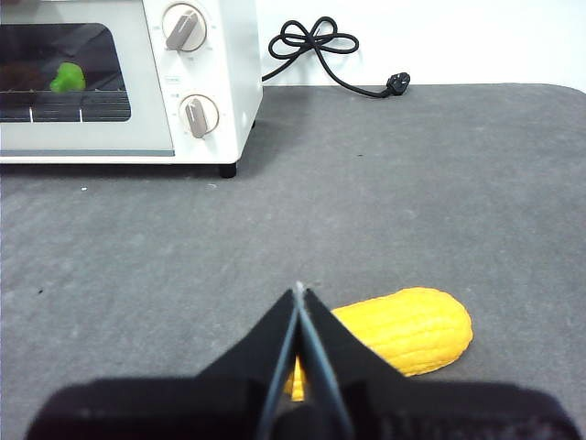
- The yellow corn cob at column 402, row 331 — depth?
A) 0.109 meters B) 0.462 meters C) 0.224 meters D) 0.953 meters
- C
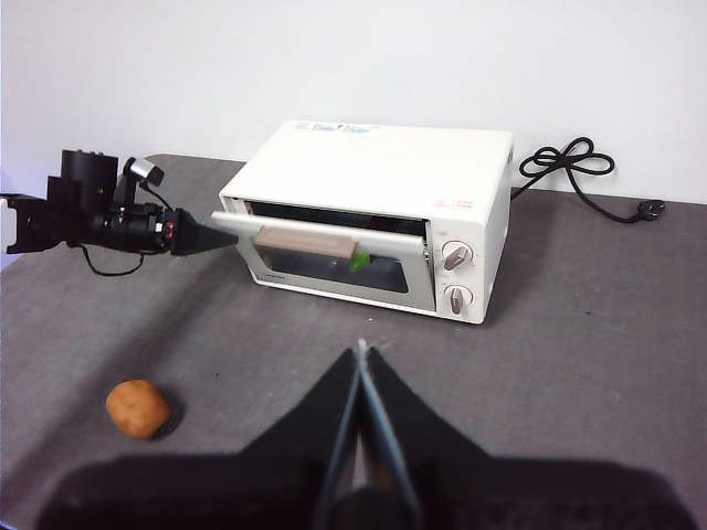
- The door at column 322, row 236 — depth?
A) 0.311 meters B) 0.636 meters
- B
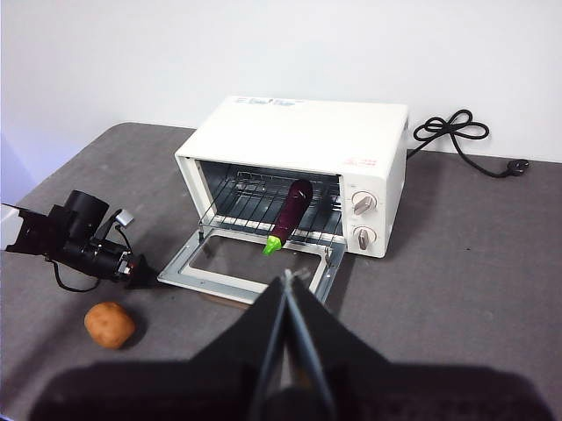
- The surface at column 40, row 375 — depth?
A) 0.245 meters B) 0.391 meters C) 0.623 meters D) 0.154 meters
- C
